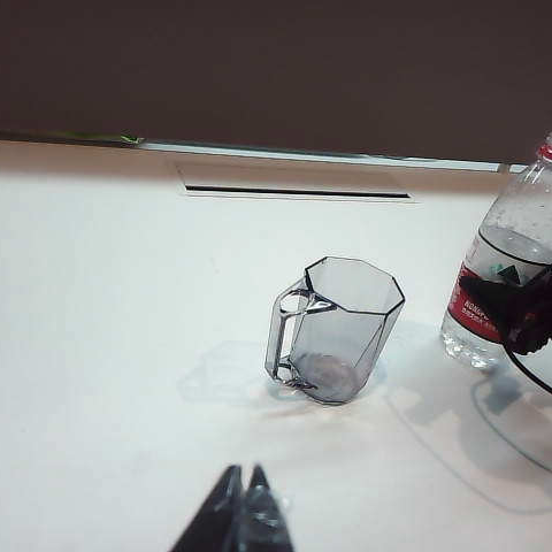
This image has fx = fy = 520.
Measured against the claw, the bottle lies right.
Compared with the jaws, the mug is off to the right.
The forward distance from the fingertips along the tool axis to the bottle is 35.2cm.
